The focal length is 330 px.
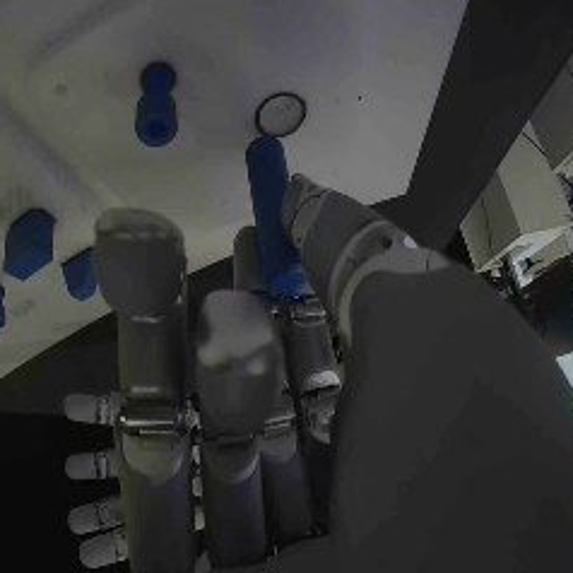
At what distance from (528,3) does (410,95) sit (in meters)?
0.07

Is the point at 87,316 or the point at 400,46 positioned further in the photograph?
the point at 87,316

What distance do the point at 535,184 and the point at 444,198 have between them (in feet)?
4.82

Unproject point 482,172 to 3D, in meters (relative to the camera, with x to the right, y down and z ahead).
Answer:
(0.161, -0.084, 0.237)

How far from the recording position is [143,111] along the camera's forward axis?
94 mm

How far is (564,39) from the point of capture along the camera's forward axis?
0.390ft

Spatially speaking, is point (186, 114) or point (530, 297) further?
point (530, 297)

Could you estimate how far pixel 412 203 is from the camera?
256 mm

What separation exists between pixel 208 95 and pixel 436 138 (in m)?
0.14

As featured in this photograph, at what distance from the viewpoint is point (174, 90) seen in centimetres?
11.0

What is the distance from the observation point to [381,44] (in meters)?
0.12

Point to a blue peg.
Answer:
(270, 210)

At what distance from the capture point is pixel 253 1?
92mm

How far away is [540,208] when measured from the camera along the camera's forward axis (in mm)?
1217

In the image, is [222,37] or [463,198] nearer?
[222,37]

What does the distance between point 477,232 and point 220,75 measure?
1607mm

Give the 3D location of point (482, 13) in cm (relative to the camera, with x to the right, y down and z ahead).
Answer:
(7.9, -10.2, 11.0)

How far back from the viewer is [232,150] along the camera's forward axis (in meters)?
0.15
